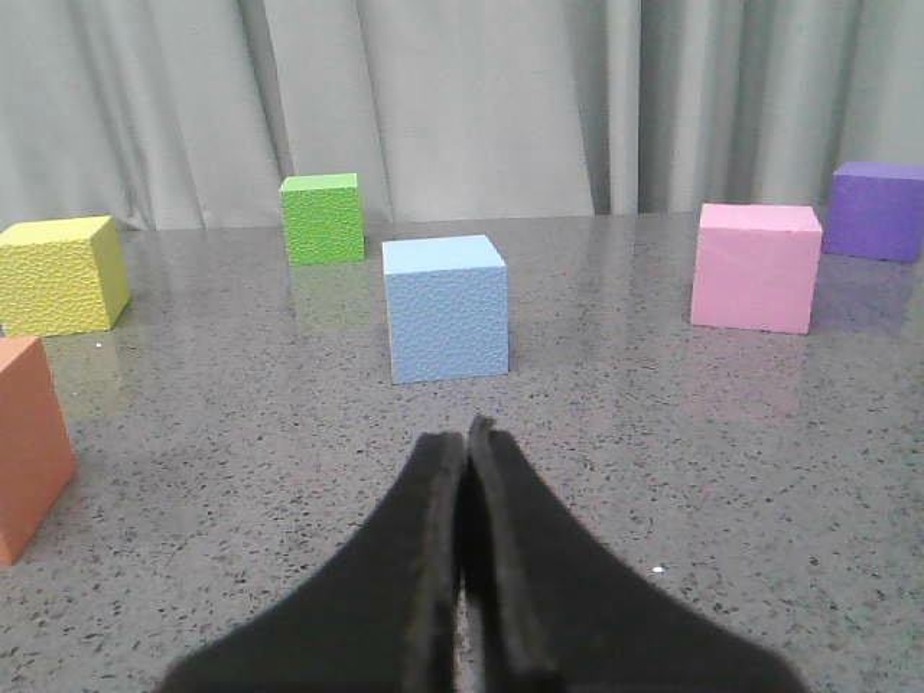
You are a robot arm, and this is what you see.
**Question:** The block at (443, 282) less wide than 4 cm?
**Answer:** No.

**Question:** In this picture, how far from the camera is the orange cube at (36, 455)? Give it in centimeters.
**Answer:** About 27.1 cm.

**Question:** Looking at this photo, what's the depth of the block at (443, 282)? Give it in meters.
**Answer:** About 0.347 m.

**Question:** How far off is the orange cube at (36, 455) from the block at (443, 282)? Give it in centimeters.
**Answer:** About 18.4 cm.

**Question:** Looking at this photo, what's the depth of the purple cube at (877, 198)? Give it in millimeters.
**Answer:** About 507 mm.

